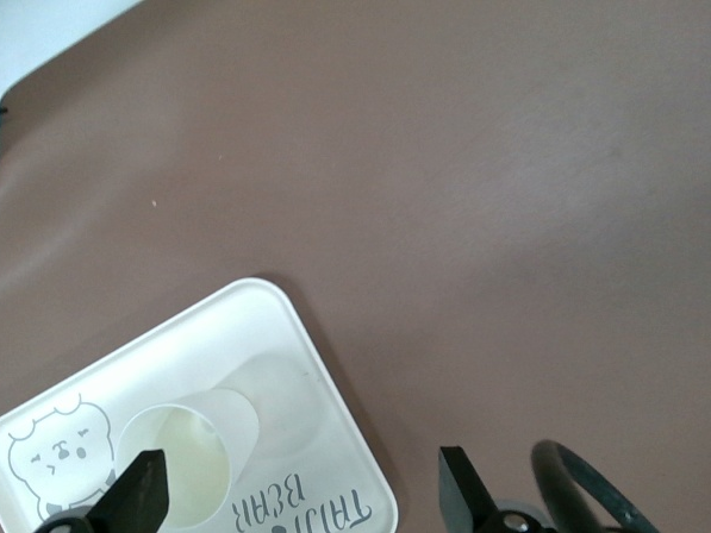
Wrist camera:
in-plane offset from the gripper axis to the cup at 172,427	Left by 0.105 m, then down by 0.063 m.
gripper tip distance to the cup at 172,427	0.208 m.
